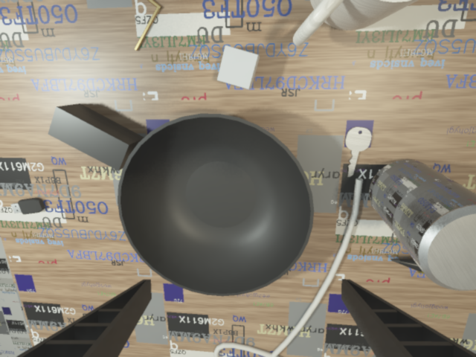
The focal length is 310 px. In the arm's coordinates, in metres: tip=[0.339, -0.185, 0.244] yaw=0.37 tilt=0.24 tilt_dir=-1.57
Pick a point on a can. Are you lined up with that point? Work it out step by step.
Can: at (430, 220)
Spot straight below the gripper: (261, 162)
Offset right in the picture ≈ 0.118 m
Offset up in the picture ≈ -0.011 m
Picture right, in the arm's axes = (cos(yaw), sin(yaw)) = (cos(0.37), sin(0.37)) = (0.932, 0.362)
Picture up, in the arm's axes = (-sin(yaw), cos(yaw)) = (-0.362, 0.932)
Move = offset right × picture right + offset up × picture up = 0.118 × (0.932, 0.362) + (-0.011) × (-0.362, 0.932) = (0.114, 0.032) m
New position = tip + move = (0.339, -0.185) + (0.114, 0.032) = (0.453, -0.153) m
Distance to move = √(0.114² + 0.032²) = 0.118 m
Lined up (within 0.02 m)? 0.118 ≥ 0.02, so no
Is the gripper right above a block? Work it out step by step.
Block: at (238, 67)
Spot straight below the gripper: (261, 162)
Offset right in the picture ≈ -0.020 m
Offset up in the picture ≈ 0.092 m
Picture right, in the arm's axes = (cos(yaw), sin(yaw)) = (cos(0.37), sin(0.37)) = (0.932, 0.362)
Picture up, in the arm's axes = (-sin(yaw), cos(yaw)) = (-0.362, 0.932)
Move = offset right × picture right + offset up × picture up = -0.020 × (0.932, 0.362) + 0.092 × (-0.362, 0.932) = (-0.052, 0.079) m
New position = tip + move = (0.339, -0.185) + (-0.052, 0.079) = (0.287, -0.106) m
Distance to move = √((-0.052)² + 0.079²) = 0.095 m
Lined up (within 0.02 m)? 0.095 ≥ 0.02, so no
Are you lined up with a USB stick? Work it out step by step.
USB stick: at (28, 206)
Spot straight below the gripper: (261, 162)
Offset right in the picture ≈ -0.276 m
Offset up in the picture ≈ -0.058 m
Picture right, in the arm's axes = (cos(yaw), sin(yaw)) = (cos(0.37), sin(0.37)) = (0.932, 0.362)
Picture up, in the arm's axes = (-sin(yaw), cos(yaw)) = (-0.362, 0.932)
Move = offset right × picture right + offset up × picture up = -0.276 × (0.932, 0.362) + (-0.058) × (-0.362, 0.932) = (-0.236, -0.154) m
New position = tip + move = (0.339, -0.185) + (-0.236, -0.154) = (0.103, -0.339) m
Distance to move = √((-0.236)² + (-0.154)²) = 0.282 m
Lined up (within 0.02 m)? 0.282 ≥ 0.02, so no
